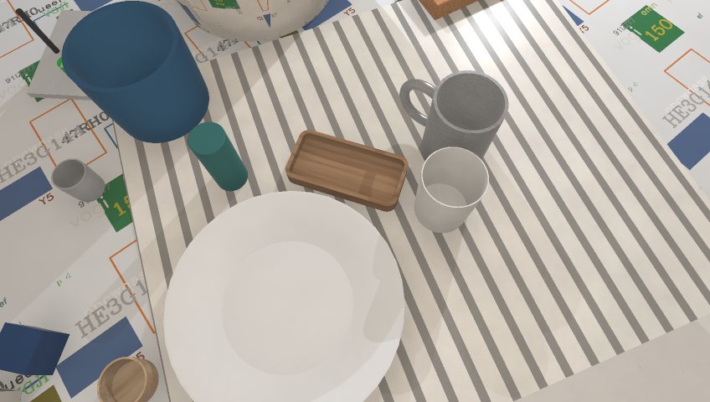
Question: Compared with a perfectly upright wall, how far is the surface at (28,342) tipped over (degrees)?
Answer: 90°

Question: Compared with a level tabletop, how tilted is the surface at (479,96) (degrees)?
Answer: 90°

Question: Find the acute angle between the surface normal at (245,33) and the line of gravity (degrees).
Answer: 78°

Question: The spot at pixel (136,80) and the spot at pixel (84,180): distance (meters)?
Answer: 0.14m

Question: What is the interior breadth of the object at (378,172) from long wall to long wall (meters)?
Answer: 0.05m

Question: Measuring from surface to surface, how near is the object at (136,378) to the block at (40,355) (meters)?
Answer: 0.05m

